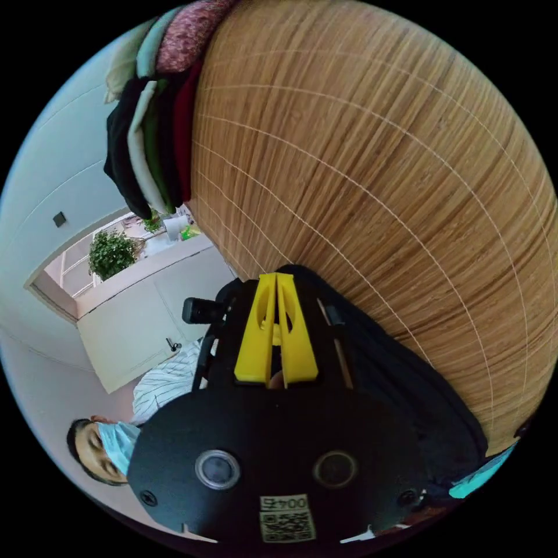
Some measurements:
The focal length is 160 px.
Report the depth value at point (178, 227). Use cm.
roughly 206.7 cm
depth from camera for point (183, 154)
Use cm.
roughly 33.9 cm
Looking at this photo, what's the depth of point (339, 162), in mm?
roughly 142 mm
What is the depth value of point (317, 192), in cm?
roughly 18.2 cm
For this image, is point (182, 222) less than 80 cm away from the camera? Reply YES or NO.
NO
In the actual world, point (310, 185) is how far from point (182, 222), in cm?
roughly 255.7 cm
